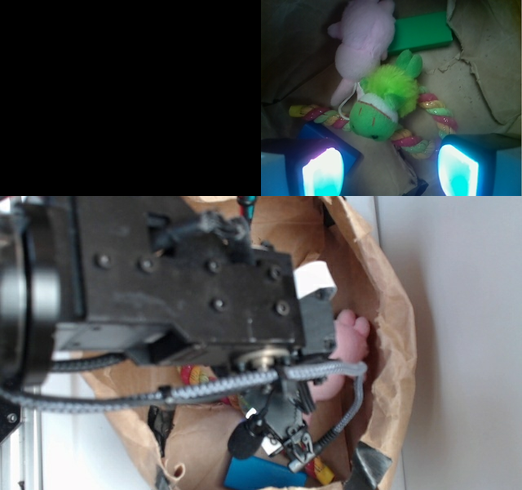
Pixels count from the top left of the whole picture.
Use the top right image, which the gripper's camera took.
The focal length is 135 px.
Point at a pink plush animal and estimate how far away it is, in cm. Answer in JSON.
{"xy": [365, 40], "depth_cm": 10.0}
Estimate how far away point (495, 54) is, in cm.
12.8
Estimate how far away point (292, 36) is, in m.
0.101
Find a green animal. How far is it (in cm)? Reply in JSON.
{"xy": [383, 102], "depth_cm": 9.0}
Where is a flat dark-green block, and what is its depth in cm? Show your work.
Pixel: (422, 32)
Edge pixels: (415, 16), (421, 49)
Size in pixels = √((421 - 415)² + (49 - 16)²) = 34 px
Physical size ≈ 3.1 cm
Distance from the camera = focal length × physical size / size in pixels = 135 × 3.1 / 34 = 12.3 cm
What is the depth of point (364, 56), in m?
0.104
